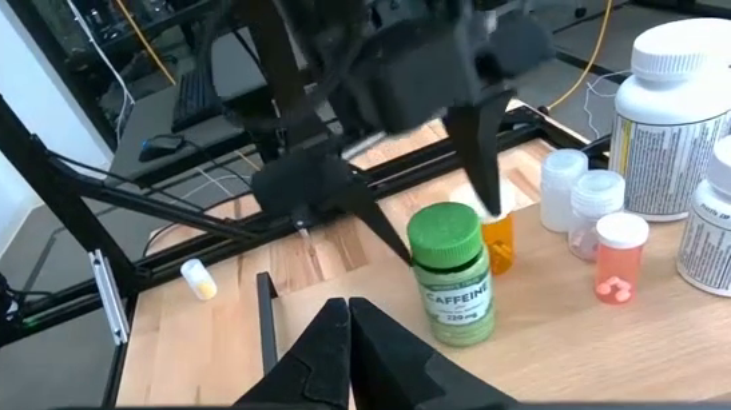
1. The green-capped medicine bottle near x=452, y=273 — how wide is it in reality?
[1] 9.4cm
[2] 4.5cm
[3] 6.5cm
2
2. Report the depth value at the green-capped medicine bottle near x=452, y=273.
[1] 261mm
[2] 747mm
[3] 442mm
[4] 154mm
1
